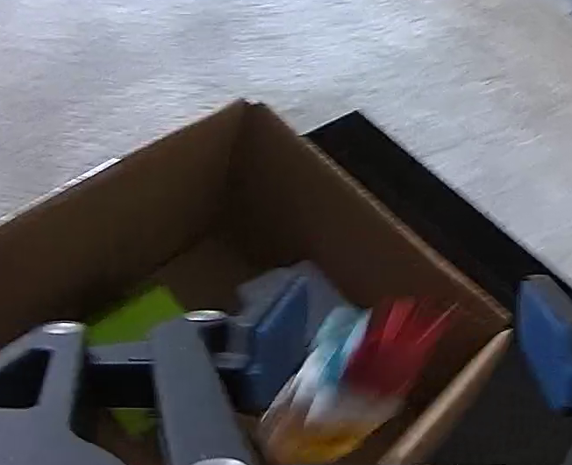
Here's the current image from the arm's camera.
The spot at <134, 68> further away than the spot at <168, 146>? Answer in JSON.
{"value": true}

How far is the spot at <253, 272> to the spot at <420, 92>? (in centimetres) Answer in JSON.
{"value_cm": 22.9}

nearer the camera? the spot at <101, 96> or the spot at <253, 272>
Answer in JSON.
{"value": "spot at <253, 272>"}

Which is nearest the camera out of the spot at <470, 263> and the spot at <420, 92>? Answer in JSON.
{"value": "spot at <470, 263>"}

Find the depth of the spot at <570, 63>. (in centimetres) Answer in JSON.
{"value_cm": 55.1}

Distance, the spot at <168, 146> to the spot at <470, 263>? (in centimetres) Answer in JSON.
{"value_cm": 18.7}

